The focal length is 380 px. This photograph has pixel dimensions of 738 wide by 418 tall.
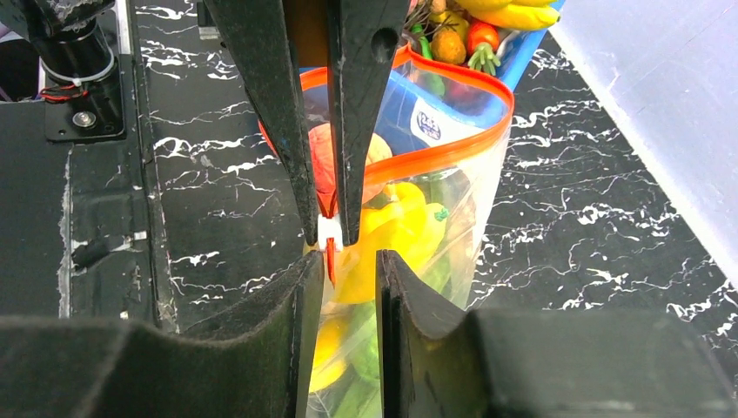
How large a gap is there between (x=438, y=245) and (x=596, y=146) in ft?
1.765

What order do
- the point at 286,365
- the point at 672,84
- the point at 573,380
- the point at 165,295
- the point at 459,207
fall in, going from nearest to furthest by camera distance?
the point at 573,380
the point at 286,365
the point at 459,207
the point at 165,295
the point at 672,84

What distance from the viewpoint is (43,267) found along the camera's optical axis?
319mm

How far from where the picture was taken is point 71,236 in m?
0.338

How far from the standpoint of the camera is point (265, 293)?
0.102m

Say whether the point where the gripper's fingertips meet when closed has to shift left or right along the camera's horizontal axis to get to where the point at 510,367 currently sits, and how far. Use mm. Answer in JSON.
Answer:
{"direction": "right", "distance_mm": 21}

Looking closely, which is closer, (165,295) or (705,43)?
(165,295)

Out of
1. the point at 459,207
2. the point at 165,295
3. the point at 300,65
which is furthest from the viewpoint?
the point at 165,295

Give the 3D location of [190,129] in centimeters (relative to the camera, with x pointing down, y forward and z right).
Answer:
(-9.3, 41.9, -20.0)

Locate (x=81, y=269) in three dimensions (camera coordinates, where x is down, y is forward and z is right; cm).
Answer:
(4.9, 32.7, -25.2)

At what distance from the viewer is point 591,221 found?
51.4cm

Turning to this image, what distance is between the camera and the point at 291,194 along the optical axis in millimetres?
413

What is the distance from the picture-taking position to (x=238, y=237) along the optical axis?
37.6 cm

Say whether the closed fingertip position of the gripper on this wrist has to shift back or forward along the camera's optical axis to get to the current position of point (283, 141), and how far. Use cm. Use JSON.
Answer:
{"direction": "back", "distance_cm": 2.9}

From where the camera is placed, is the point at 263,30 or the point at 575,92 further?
the point at 575,92

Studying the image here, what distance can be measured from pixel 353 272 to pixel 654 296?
0.500 m

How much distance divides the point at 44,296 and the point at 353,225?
31.6 cm

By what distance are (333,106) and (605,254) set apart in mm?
499

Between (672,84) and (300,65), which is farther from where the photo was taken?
(672,84)

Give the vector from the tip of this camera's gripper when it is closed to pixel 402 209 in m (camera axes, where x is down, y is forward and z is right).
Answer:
(-0.019, 0.012, 0.022)

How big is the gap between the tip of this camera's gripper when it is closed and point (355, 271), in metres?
0.013

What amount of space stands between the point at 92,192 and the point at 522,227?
0.477 m

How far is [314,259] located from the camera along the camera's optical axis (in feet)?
0.453

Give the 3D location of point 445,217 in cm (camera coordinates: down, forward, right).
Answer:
(0.2, 17.8, 3.6)

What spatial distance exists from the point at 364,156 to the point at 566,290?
16.24 inches

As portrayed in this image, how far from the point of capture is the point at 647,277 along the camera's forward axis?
0.493 m

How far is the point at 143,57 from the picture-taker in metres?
0.448
